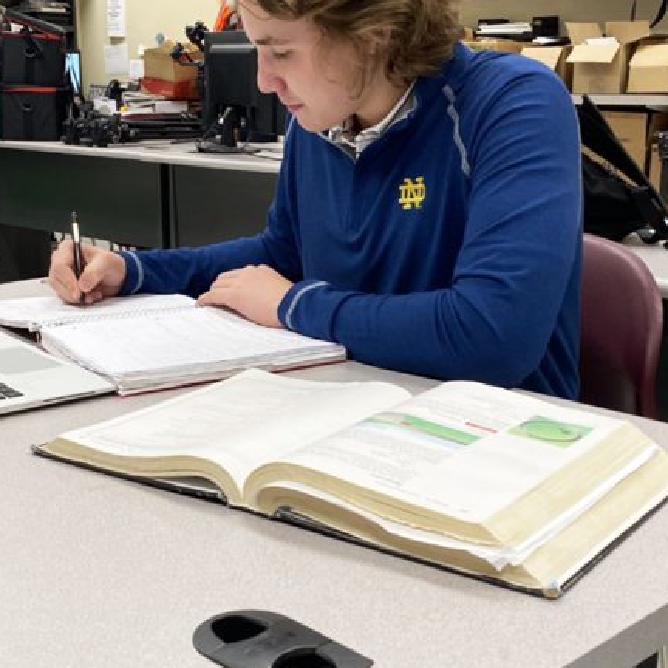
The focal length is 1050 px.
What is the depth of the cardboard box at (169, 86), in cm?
427.7
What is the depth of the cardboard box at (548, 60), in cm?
454.7
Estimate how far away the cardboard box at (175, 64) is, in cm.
434.4
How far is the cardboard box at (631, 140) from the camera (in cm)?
435.2
